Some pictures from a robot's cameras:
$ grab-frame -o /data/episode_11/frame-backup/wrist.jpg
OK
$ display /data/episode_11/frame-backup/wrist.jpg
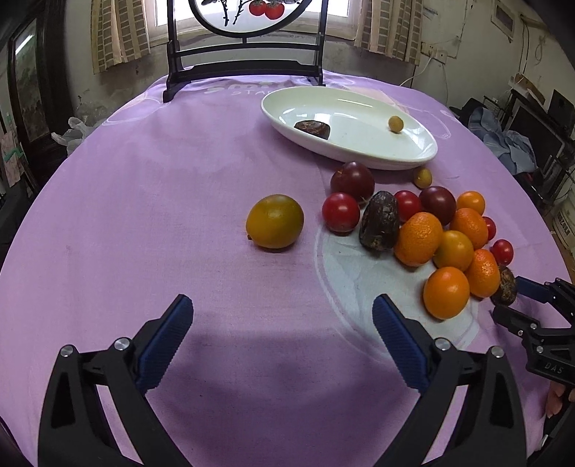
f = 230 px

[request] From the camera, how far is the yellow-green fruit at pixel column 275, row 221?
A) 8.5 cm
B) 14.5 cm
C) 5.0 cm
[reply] B)
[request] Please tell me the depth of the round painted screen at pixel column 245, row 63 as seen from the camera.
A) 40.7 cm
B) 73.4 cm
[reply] A)
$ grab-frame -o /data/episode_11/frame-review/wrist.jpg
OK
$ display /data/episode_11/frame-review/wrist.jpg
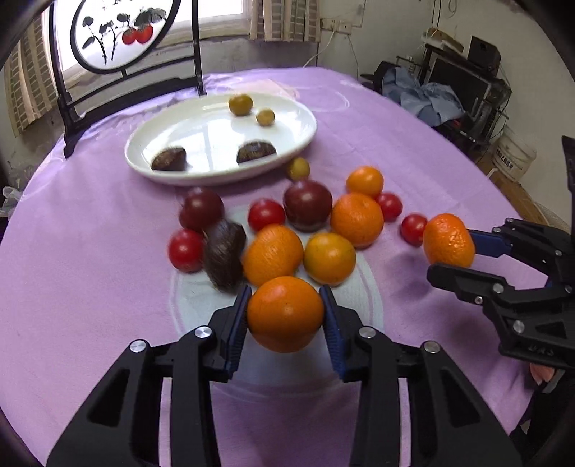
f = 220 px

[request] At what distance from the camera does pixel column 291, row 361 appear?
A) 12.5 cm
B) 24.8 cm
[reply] A)
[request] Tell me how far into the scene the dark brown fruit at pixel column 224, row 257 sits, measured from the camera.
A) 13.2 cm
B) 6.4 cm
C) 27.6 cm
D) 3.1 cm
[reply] A)
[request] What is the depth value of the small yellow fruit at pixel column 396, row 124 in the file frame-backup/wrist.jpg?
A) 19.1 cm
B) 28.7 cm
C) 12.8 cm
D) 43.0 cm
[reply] B)
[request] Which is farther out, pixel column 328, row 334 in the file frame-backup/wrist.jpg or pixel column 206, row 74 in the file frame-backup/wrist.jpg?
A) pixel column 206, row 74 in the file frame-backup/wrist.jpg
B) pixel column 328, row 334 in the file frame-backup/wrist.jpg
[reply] A)
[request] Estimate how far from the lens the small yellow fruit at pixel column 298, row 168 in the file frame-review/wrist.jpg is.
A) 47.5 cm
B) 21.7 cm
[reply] B)
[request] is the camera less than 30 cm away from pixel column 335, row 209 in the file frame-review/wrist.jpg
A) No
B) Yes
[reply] B)
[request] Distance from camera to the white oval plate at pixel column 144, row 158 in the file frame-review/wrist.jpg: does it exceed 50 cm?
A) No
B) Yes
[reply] A)
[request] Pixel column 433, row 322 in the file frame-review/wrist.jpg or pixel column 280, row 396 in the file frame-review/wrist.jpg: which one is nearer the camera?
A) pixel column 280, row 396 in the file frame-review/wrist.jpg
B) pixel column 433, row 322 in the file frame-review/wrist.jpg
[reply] A)
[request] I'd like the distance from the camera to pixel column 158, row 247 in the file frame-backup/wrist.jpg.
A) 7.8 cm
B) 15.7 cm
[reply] B)
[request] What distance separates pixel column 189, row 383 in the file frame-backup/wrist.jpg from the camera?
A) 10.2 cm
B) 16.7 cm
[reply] A)
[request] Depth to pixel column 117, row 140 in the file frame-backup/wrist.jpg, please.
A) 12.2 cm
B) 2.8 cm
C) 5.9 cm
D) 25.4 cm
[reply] D)
